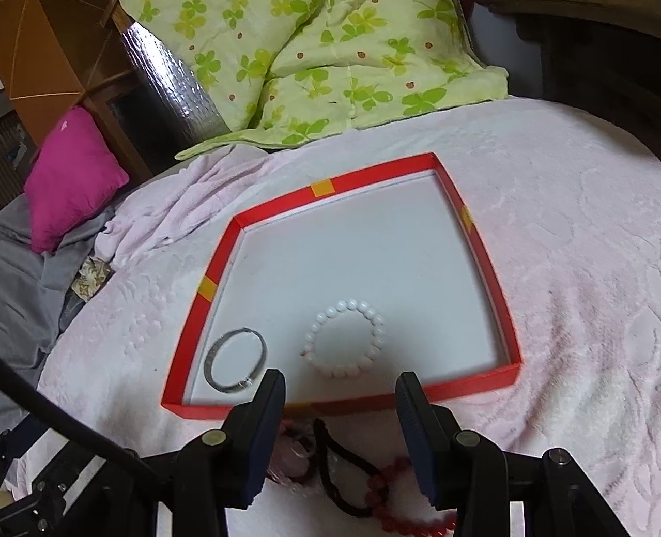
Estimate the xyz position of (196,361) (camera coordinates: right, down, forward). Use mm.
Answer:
(-128, 86, 274)

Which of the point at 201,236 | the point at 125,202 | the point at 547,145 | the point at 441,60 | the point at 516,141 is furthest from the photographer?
the point at 125,202

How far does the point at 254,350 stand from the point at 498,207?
26.8 cm

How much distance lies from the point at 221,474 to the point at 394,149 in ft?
1.54

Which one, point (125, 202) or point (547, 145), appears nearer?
point (547, 145)

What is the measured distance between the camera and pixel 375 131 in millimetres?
543

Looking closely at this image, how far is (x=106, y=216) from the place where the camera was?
670 mm

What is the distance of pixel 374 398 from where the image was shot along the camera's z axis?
17.0 centimetres

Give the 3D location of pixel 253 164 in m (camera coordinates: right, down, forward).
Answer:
(-0.151, -0.206, 0.591)

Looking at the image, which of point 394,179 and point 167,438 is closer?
point 167,438

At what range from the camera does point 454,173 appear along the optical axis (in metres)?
0.35

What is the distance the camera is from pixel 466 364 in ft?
0.61

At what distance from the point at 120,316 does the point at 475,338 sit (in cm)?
50.1

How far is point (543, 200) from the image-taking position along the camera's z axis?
0.876 ft

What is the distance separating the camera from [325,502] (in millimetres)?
155

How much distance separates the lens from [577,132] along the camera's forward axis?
0.34 m

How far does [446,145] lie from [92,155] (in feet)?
2.88

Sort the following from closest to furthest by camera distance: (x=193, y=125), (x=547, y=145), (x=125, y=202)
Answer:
(x=547, y=145), (x=125, y=202), (x=193, y=125)

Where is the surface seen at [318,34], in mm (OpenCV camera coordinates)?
(-36, -620, 674)

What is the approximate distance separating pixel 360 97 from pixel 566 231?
0.57 metres

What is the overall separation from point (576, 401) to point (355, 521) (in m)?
0.15

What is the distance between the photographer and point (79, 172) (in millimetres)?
648

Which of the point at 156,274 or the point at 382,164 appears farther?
the point at 156,274
